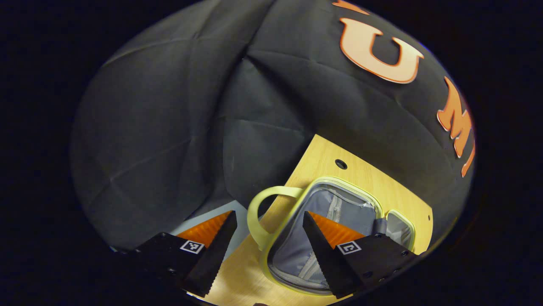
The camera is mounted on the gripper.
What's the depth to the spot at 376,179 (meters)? 0.459
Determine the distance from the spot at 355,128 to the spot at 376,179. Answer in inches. 10.7
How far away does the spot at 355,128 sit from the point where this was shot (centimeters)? 47.1
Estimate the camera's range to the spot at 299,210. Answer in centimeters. 23.3
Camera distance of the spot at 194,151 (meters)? 0.501
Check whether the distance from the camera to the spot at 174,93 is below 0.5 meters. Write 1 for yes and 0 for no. 1
